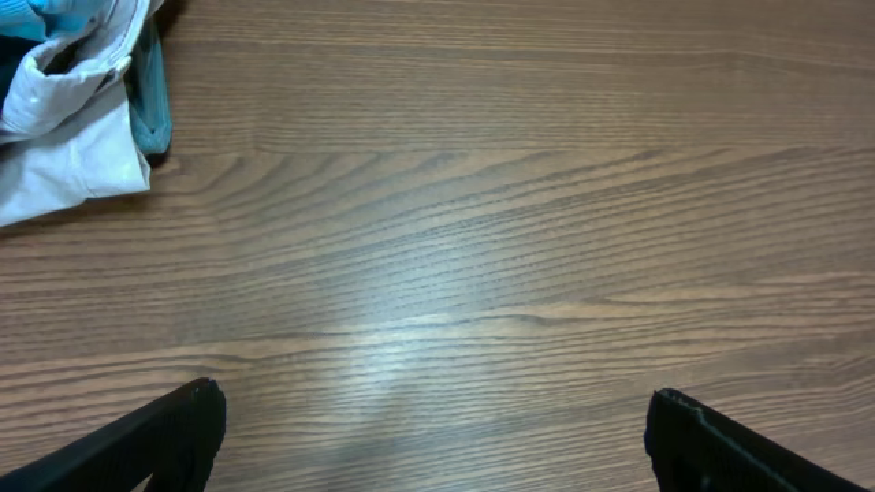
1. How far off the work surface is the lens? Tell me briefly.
The camera is 29.6 centimetres above the work surface.
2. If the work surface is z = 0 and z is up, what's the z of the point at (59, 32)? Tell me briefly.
The point at (59, 32) is 9.4 centimetres above the work surface.
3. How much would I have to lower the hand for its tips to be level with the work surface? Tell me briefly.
The fingertips are 19.8 centimetres off the work surface.
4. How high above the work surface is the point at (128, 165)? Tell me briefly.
Relative to the work surface, the height of the point at (128, 165) is 5.2 centimetres.
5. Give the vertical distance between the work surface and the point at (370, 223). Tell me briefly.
Relative to the work surface, the height of the point at (370, 223) is 0.0 centimetres.
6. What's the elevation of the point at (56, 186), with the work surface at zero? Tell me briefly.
Relative to the work surface, the height of the point at (56, 186) is 4.6 centimetres.
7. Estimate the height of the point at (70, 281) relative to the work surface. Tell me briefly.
The point at (70, 281) is 0.0 centimetres above the work surface.
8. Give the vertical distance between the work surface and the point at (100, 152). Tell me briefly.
The point at (100, 152) is 5.5 centimetres above the work surface.
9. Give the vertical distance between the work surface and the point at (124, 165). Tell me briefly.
Relative to the work surface, the height of the point at (124, 165) is 5.2 centimetres.
